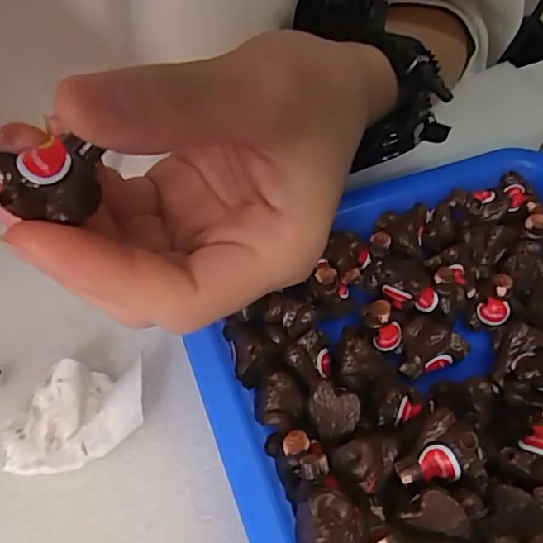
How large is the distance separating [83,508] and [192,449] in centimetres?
3.9

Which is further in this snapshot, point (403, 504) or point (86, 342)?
point (86, 342)

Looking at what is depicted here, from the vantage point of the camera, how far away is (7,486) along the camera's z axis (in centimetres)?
18.5

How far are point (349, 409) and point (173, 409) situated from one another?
0.221ft

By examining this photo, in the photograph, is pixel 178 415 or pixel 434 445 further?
pixel 178 415

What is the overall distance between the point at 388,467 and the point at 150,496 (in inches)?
3.14

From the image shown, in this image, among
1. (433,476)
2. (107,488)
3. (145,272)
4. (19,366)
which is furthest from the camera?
(19,366)

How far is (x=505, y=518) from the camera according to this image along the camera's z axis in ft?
0.459

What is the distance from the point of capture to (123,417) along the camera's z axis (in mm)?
186

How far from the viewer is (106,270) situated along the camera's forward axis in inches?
4.81

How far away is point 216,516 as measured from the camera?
0.176 metres

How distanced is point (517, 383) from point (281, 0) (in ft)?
0.520

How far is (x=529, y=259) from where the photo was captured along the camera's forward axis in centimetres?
21.0

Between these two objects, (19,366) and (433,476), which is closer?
(433,476)

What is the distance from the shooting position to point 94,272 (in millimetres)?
121

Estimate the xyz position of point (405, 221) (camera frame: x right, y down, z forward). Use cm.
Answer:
(5.4, -2.0, 21.9)

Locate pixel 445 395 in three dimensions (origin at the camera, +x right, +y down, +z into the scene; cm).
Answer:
(5.9, 4.2, 18.1)

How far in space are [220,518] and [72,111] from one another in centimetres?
12.9

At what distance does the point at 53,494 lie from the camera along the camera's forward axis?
18.2cm

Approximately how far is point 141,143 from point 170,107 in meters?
0.010

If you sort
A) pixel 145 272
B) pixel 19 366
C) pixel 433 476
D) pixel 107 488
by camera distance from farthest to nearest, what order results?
pixel 19 366, pixel 107 488, pixel 433 476, pixel 145 272

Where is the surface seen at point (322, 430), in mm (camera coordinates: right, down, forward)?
(16, 51, 174)

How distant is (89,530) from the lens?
17.5cm
